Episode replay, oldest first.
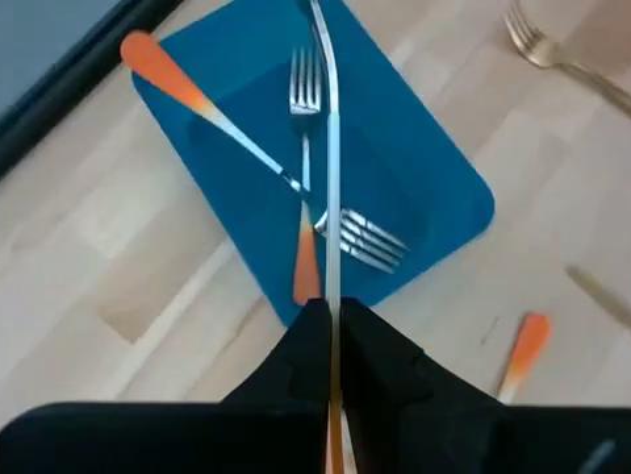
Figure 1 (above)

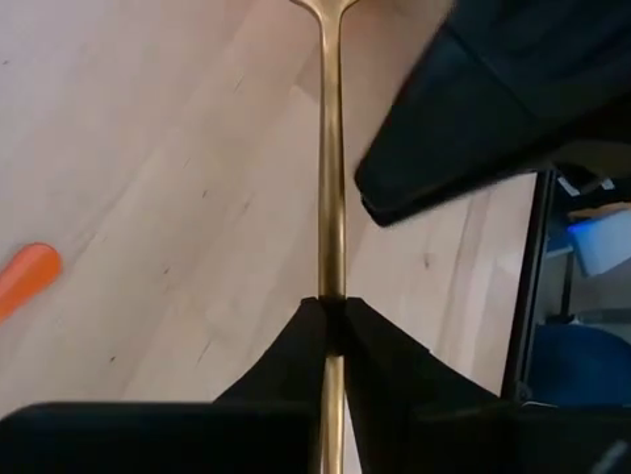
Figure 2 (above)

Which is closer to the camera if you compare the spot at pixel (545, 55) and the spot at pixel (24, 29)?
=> spot at pixel (545, 55)
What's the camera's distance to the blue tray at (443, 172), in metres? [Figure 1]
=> 0.249
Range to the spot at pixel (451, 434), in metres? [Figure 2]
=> 0.047
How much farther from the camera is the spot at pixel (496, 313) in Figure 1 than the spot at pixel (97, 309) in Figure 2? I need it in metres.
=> 0.092
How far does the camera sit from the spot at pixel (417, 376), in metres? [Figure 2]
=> 0.066
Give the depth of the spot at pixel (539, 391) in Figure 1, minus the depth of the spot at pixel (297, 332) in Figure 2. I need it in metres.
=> 0.185
